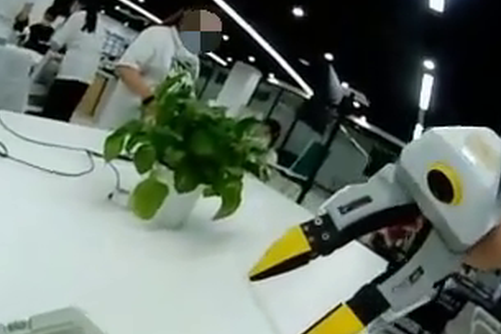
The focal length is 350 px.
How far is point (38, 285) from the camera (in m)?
0.38
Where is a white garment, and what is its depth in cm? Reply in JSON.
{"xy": [74, 69], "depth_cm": 223.5}
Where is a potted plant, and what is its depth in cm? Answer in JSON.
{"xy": [191, 152], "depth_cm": 67.9}
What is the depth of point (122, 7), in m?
5.04
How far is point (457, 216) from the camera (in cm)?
17.9
